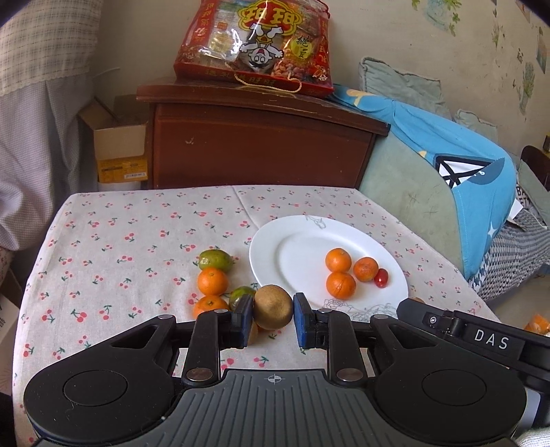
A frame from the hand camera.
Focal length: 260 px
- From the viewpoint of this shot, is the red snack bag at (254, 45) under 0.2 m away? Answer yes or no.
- No
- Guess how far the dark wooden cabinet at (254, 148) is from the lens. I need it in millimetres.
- 439 mm
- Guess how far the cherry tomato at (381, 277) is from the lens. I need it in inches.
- 11.6 in
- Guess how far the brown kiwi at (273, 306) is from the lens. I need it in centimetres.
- 13.6 cm
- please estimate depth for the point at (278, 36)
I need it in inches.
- 18.4 in
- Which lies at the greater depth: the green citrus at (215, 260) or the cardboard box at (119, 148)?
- The cardboard box
